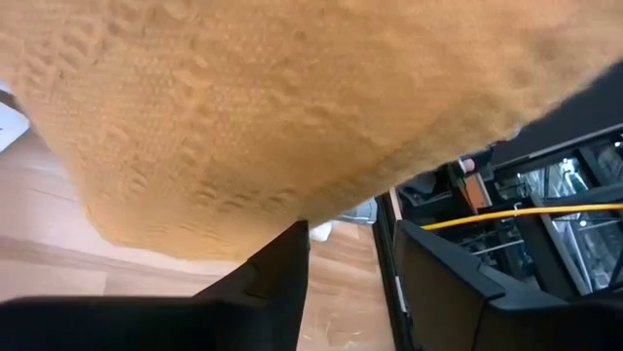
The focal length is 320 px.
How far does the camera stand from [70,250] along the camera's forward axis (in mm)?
157

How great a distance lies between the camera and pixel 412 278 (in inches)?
3.37

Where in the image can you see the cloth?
(274, 108)

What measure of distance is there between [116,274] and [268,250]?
0.140 m

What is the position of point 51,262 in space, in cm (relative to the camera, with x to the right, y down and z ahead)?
(-12.6, 4.0, 14.9)

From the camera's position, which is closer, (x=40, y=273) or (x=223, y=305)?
(x=223, y=305)

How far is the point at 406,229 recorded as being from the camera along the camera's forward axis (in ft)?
0.300

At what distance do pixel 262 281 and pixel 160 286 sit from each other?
0.523 ft

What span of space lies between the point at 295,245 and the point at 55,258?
14.0 cm

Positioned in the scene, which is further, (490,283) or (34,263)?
(34,263)

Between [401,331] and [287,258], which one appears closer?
[287,258]

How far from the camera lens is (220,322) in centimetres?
3.7

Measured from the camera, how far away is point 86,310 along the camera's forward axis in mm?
35

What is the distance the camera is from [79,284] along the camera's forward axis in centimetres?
15.6

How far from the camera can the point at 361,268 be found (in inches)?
15.68

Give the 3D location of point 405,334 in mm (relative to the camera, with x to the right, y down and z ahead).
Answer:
(117, 200, 400)

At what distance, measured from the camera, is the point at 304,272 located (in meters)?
0.090

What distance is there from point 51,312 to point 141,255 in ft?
0.570
